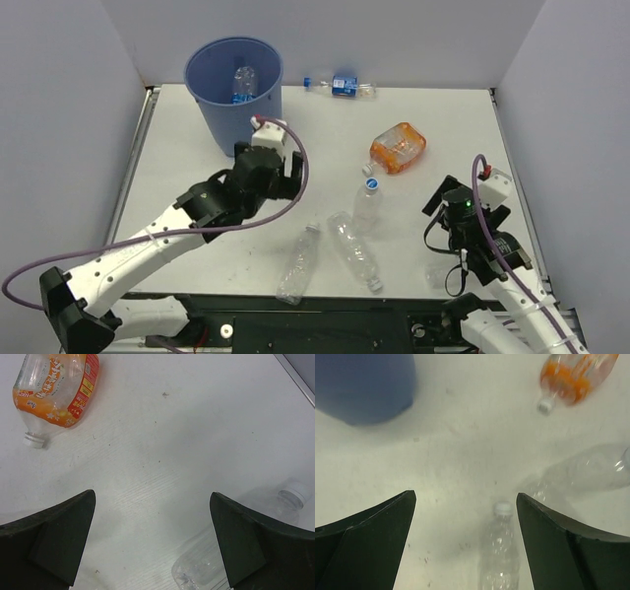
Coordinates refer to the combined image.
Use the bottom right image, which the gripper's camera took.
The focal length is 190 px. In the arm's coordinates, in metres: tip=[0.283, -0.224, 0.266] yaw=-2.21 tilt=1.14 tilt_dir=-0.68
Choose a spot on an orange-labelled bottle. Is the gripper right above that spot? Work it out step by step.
Orange-labelled bottle: pixel (576, 374)
Going straight down, the gripper lands at: (461, 512)
Gap right in the image ~ 0.222 m
Gap up in the image ~ 0.270 m
Image right, in the arm's axes = (cos(yaw), sin(yaw)) = (cos(-2.21), sin(-2.21)) = (-0.597, -0.803)
Image up, in the arm's axes = (-sin(yaw), cos(yaw)) = (0.803, -0.597)
Move = gap right * image right + gap up * image up = 0.222 * (-0.597, -0.803) + 0.270 * (0.803, -0.597) = (0.084, -0.339) m
New position = tip + move = (0.283, -0.224) + (0.084, -0.339) = (0.367, -0.563) m
Distance to move = sqrt(0.084**2 + (-0.339)**2) = 0.349 m
Lined up (within 0.02 m)? 0.349 >= 0.02, so no
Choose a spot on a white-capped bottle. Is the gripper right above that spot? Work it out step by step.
White-capped bottle: pixel (499, 551)
Going straight down, the gripper lands at: (461, 512)
Gap right in the image ~ 0.076 m
Gap up in the image ~ -0.071 m
Image right, in the arm's axes = (cos(yaw), sin(yaw)) = (cos(-2.21), sin(-2.21)) = (-0.597, -0.803)
Image up, in the arm's axes = (-sin(yaw), cos(yaw)) = (0.803, -0.597)
Move = gap right * image right + gap up * image up = 0.076 * (-0.597, -0.803) + (-0.071) * (0.803, -0.597) = (-0.102, -0.019) m
New position = tip + move = (0.283, -0.224) + (-0.102, -0.019) = (0.181, -0.243) m
Distance to move = sqrt((-0.102)**2 + (-0.019)**2) = 0.104 m
Lined up (within 0.02 m)? 0.104 >= 0.02, so no
